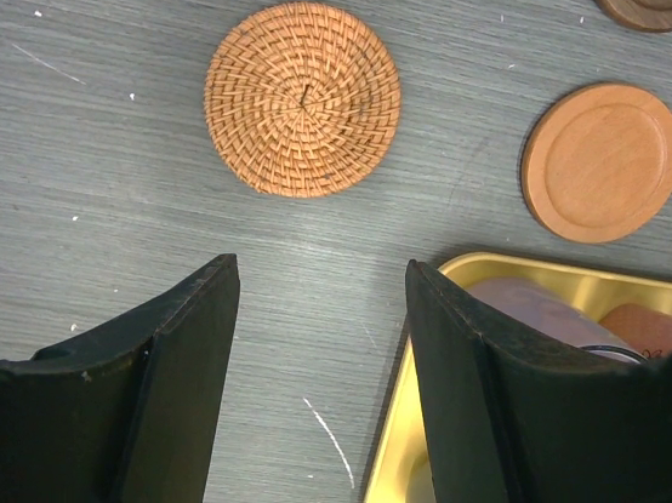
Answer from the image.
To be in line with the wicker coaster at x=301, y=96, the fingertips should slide 0.012m left.
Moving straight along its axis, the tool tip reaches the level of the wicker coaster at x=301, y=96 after 0.116m.
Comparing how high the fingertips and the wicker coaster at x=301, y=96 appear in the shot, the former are lower.
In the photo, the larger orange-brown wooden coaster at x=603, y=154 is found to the right of the gripper.
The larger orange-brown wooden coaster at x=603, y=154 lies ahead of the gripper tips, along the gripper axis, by 0.109m.
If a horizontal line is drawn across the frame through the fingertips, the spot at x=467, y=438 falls below it.
